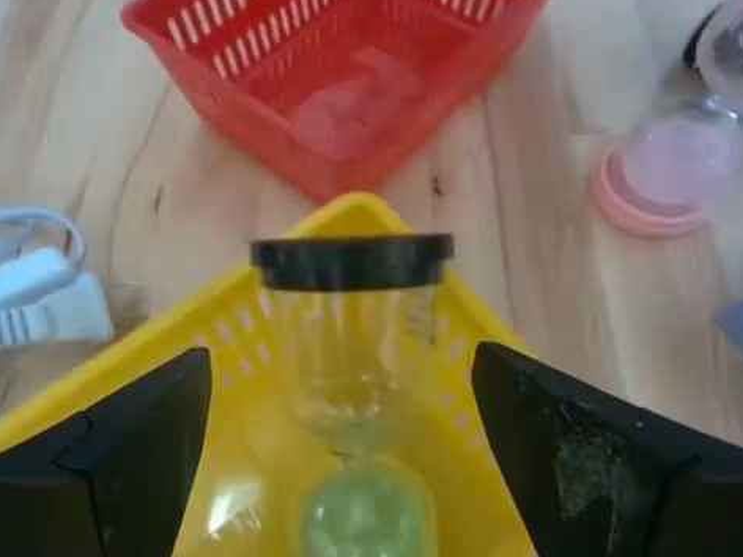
Would the pink hourglass at column 677, row 142 have to move rightward in the picture to reach its centre?
=> No
Swinging the camera to the right, is the pink hourglass at column 677, row 142 lost from view later or earlier than the middle of the current shot?
=> Later
